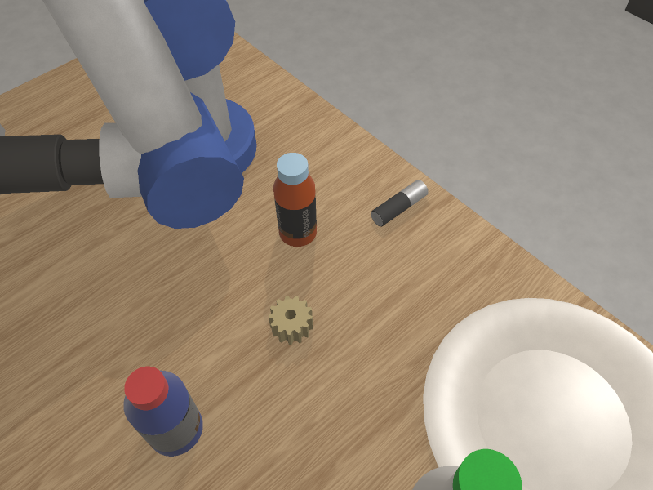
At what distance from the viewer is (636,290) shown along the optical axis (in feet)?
5.445

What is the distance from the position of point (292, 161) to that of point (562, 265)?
1.363 meters

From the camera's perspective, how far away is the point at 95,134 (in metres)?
0.739

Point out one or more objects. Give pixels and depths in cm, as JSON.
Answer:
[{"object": "gear", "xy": [290, 319], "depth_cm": 56.2}, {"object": "battery", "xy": [399, 202], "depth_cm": 64.6}, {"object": "bottle", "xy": [162, 411], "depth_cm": 44.8}]

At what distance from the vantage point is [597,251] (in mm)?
1737

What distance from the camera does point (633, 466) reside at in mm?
499

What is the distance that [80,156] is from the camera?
56.0 cm

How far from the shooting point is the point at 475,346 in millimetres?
557

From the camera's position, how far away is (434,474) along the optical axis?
35.7cm

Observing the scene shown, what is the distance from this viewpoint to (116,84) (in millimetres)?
498

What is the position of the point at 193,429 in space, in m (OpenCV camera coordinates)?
(-0.114, 0.158, 0.498)

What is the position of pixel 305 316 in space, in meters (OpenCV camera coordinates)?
(-0.020, 0.069, 0.564)

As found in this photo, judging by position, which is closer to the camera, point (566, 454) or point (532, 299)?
point (566, 454)

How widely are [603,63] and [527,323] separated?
6.610ft

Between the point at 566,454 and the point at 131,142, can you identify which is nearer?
the point at 566,454

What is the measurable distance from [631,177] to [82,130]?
174.2 cm

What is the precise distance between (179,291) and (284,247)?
0.120 meters

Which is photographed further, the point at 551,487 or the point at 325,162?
the point at 325,162
